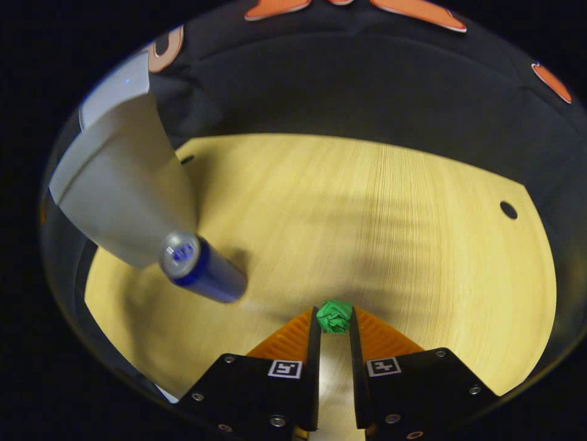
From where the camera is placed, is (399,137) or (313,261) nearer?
(313,261)

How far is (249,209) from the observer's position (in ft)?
1.186

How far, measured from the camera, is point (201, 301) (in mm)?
258

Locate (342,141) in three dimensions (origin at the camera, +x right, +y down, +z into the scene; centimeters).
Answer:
(12.1, -24.2, 48.9)

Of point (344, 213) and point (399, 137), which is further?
point (399, 137)

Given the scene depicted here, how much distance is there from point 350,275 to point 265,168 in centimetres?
33.1

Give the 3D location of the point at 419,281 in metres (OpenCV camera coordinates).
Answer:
(0.165, 0.089, 0.216)

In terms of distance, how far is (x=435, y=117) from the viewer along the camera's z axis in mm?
334

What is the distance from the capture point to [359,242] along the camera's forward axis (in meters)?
0.274

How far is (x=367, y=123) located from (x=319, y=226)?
36.3cm

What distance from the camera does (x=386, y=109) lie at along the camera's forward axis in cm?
38.5

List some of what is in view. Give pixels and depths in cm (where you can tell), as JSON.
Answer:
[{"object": "paper", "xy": [334, 316]}, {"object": "table", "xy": [411, 233], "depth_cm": 27.0}, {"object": "can", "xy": [200, 269]}, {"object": "bin", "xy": [118, 190]}]

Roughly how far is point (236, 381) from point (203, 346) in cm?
22.8

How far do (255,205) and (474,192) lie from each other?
0.465m

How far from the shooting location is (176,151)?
0.674 meters

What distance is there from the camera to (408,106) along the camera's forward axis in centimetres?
34.7

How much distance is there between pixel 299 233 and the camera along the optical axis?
0.305m

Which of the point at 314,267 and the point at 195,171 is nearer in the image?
the point at 314,267
